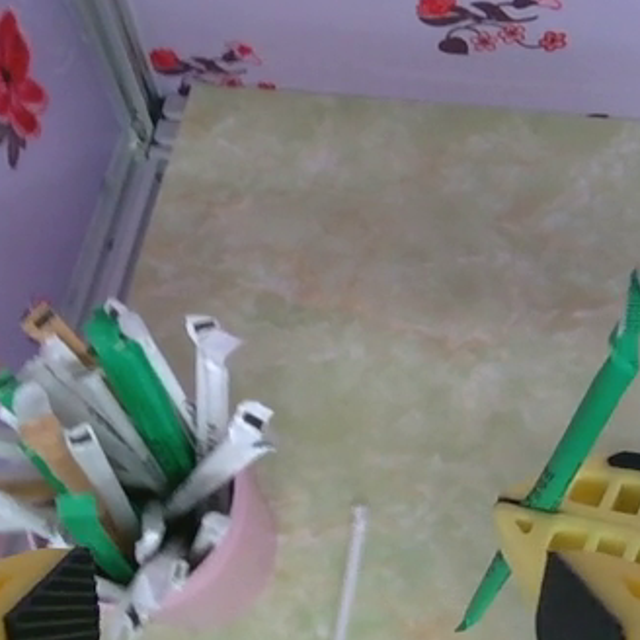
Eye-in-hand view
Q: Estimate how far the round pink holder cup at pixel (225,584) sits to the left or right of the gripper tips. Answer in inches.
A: Close to 2 in left.
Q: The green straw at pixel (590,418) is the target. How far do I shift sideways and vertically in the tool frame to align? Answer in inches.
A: To center the green straw at pixel (590,418) on the tool axis, the gripper moves 3 in right and 2 in down.
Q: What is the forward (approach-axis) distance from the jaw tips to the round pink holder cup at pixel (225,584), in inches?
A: The round pink holder cup at pixel (225,584) is 8 in ahead.
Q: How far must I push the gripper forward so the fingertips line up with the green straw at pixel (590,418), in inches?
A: Close to 4 in.
